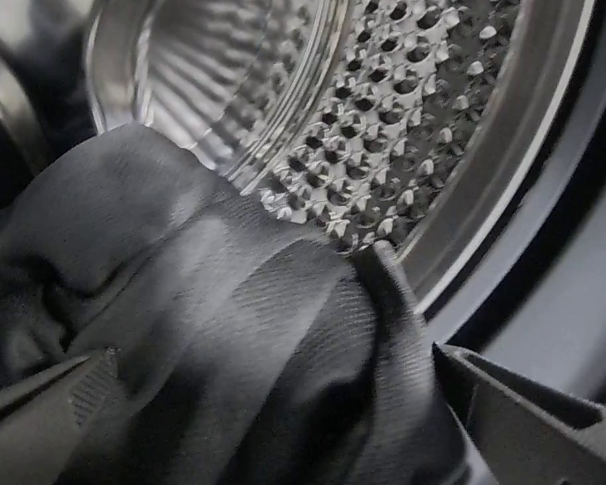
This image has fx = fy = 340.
- closest to lens, the spot at pixel (452, 92) or the spot at pixel (295, 21): spot at pixel (452, 92)
- closest to lens, the steel drum at (399, 2) or the spot at pixel (538, 244): spot at pixel (538, 244)
- closest to lens, the spot at pixel (434, 77) or the spot at pixel (353, 133): spot at pixel (434, 77)
